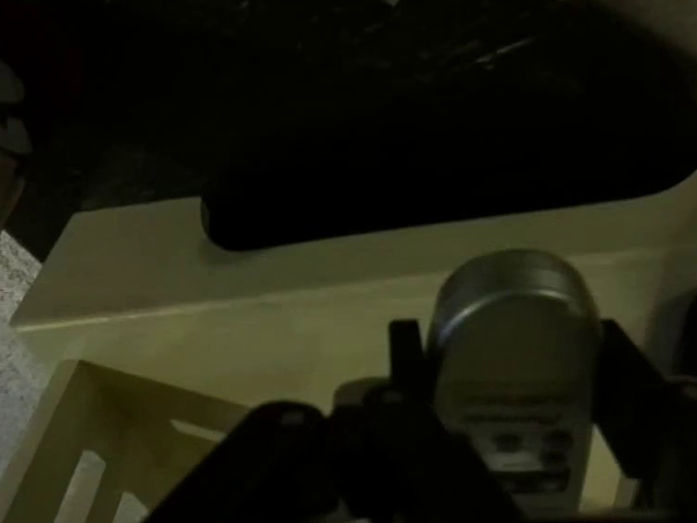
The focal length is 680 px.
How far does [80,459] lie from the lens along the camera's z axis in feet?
1.118

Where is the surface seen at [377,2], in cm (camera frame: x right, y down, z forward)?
(1.3, -11.2, 29.6)

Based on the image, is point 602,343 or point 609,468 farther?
point 609,468

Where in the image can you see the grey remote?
(513, 353)

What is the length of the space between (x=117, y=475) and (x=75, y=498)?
31 millimetres

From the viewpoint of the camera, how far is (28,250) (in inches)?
16.13

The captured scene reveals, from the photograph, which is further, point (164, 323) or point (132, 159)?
point (132, 159)

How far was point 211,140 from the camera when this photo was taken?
0.351 meters

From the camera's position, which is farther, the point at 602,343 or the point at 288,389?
the point at 288,389

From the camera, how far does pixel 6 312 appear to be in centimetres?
117.2

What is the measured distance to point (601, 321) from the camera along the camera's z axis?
15.6cm

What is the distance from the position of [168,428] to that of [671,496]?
0.313m

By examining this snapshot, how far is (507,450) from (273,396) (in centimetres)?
20.0

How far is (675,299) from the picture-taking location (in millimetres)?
278

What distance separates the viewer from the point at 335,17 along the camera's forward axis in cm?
30.3

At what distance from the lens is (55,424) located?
32.2cm

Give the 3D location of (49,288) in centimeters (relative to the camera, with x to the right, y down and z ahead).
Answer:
(-14.6, 1.4, 34.0)

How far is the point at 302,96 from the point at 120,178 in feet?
0.373
